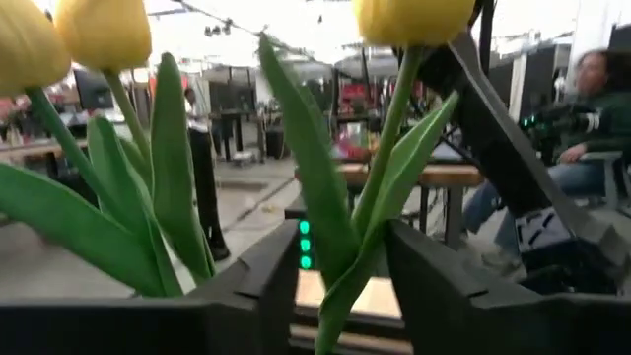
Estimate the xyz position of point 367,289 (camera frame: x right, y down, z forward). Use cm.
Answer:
(6.8, 14.9, 43.8)

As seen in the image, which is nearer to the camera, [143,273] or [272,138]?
[143,273]

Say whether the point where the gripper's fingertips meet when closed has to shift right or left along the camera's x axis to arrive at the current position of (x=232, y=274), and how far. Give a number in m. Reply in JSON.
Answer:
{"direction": "left", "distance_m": 0.028}

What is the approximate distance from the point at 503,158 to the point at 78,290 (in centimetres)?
259.6

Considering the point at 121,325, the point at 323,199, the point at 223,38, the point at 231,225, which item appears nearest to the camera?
the point at 121,325

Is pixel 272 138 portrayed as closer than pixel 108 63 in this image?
No

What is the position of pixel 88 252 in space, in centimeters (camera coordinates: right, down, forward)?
(-7.1, 2.2, 9.8)

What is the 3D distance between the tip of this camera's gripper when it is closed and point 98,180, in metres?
0.089

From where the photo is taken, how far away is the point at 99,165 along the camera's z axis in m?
0.116

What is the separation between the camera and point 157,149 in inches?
4.00

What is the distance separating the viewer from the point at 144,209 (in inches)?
4.41

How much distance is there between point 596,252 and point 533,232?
0.046 m

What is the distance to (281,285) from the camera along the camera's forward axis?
72 mm

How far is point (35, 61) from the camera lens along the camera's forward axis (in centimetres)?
10.0

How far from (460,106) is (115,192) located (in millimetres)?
295

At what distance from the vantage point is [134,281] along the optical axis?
0.104 metres

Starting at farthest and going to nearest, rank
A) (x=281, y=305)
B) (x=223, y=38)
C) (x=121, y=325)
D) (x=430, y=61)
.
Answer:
(x=223, y=38), (x=430, y=61), (x=281, y=305), (x=121, y=325)

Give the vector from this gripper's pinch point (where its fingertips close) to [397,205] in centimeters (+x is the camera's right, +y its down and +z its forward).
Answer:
(1.8, -1.0, 0.1)

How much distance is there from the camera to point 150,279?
107 millimetres

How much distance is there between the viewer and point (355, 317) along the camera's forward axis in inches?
14.76

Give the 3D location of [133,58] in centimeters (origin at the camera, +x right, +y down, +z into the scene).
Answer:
(-6.9, -4.6, 11.8)

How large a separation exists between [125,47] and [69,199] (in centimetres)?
5.7

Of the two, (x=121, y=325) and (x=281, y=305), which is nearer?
(x=121, y=325)

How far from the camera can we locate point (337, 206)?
100 millimetres

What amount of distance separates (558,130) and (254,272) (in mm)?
1462

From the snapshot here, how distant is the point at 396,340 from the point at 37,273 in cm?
290.5

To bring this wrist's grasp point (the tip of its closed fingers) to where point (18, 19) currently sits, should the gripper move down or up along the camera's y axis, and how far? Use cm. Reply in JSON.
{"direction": "up", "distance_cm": 6.8}
